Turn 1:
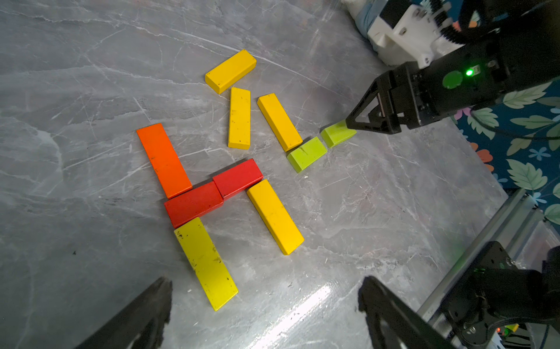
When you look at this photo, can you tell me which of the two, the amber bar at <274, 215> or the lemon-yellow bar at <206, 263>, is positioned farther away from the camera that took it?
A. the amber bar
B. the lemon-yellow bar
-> A. the amber bar
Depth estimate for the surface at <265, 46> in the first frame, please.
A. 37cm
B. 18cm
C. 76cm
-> A. 37cm
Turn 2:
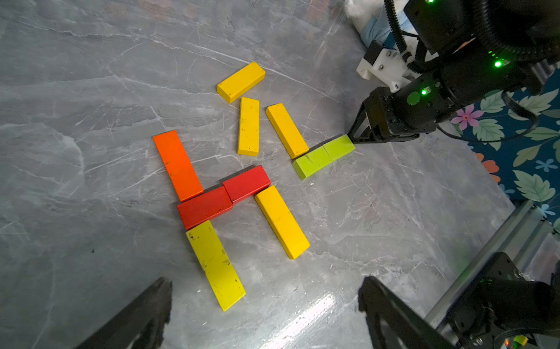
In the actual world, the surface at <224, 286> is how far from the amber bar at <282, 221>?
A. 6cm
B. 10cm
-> B. 10cm
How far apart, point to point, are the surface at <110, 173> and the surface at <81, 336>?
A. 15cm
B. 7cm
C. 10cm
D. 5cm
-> A. 15cm
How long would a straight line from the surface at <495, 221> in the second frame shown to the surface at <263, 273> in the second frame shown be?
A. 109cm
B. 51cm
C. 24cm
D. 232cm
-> B. 51cm
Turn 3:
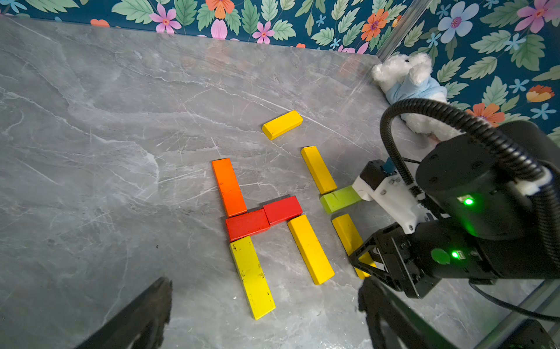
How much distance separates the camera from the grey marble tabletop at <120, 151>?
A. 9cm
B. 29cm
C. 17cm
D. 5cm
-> B. 29cm
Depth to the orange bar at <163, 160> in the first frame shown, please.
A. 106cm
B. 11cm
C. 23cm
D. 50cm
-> C. 23cm
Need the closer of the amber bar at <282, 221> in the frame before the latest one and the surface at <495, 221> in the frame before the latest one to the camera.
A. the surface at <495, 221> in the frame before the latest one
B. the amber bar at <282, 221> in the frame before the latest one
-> B. the amber bar at <282, 221> in the frame before the latest one
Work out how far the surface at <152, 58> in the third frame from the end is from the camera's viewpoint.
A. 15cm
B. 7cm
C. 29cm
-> C. 29cm
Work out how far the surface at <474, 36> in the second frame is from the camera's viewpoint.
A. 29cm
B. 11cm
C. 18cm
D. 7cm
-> C. 18cm
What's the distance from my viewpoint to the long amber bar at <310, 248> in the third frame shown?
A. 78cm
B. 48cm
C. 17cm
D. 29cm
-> D. 29cm
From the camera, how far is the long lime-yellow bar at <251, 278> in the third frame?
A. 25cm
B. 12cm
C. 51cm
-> A. 25cm
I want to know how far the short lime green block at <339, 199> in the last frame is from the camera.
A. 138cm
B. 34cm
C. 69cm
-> B. 34cm
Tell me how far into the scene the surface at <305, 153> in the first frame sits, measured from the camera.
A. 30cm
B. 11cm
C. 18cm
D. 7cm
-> A. 30cm
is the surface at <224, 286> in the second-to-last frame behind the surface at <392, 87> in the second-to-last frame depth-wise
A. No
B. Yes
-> A. No
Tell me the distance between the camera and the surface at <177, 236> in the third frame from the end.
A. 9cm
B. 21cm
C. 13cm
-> B. 21cm
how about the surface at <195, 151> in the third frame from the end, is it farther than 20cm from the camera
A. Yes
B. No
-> A. Yes
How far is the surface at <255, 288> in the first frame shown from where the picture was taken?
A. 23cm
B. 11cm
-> A. 23cm
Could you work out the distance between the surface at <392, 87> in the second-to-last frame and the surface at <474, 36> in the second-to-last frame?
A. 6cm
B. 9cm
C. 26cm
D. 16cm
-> B. 9cm
